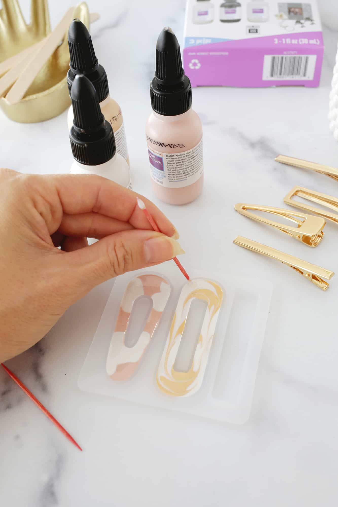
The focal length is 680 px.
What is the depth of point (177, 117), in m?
0.363
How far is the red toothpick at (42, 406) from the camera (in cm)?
33.9
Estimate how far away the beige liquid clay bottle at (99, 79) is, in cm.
35.1
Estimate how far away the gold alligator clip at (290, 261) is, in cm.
37.0
